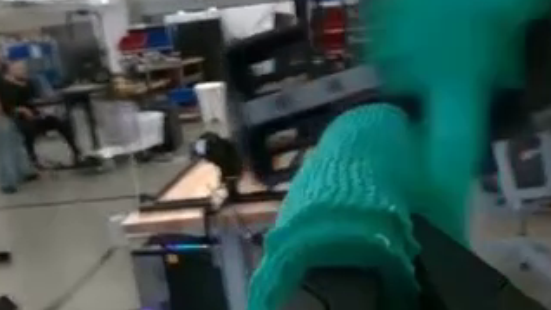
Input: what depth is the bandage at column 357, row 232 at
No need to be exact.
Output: About 8 cm.
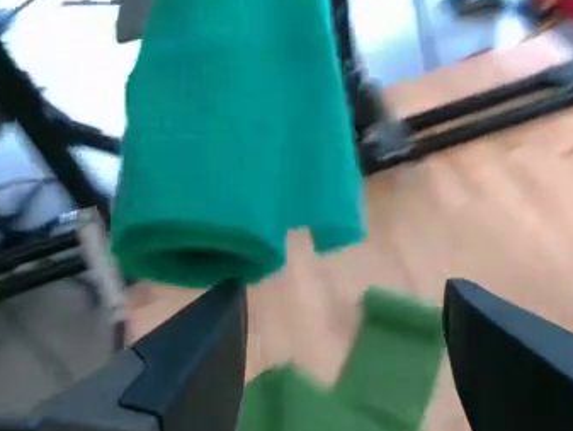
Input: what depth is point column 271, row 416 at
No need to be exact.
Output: About 58 cm.
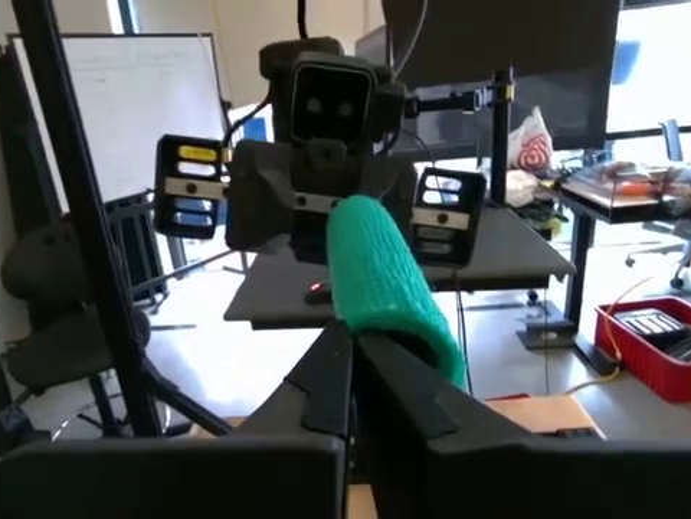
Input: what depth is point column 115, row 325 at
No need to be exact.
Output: About 65 cm.
